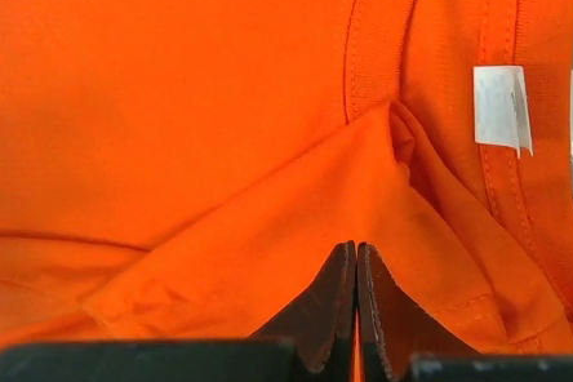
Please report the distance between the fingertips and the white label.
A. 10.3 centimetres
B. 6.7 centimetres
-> B
